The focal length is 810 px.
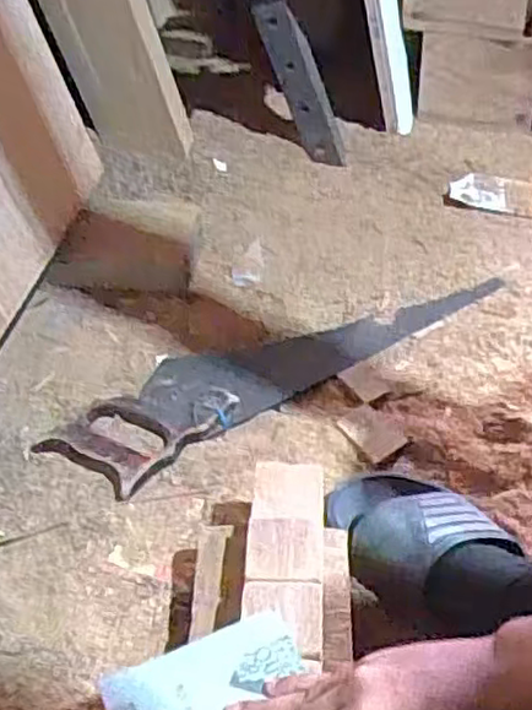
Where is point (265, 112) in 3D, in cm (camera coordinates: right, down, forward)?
(0.1, -34.3, 120.5)

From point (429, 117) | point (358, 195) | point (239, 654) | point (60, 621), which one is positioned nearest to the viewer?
point (239, 654)

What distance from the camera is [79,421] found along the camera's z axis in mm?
738

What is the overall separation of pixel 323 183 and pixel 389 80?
0.187 meters

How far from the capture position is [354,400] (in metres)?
0.771

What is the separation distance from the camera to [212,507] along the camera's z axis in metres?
0.700

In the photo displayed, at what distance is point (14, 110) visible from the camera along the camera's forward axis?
78.5 centimetres

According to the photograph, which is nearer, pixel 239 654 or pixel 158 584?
pixel 239 654

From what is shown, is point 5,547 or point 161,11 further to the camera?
point 161,11

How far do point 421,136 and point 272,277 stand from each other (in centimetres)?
33.7

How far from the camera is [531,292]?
2.872 ft

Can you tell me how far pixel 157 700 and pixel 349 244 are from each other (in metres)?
0.611

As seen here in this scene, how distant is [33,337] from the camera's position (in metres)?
0.811

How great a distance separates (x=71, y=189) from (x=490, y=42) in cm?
57.0

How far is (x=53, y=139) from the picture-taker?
0.828 m

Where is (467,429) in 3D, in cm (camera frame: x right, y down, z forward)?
(18.8, 7.0, 74.2)

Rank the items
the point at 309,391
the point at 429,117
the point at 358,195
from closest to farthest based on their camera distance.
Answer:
the point at 309,391, the point at 358,195, the point at 429,117

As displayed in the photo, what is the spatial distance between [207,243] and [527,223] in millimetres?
377

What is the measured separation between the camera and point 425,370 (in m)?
0.800

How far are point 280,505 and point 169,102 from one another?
64.0 centimetres

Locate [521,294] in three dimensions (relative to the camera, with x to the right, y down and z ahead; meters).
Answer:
(0.277, -0.065, 0.873)

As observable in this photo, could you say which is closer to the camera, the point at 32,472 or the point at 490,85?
the point at 32,472

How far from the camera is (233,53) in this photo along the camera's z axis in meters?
1.205
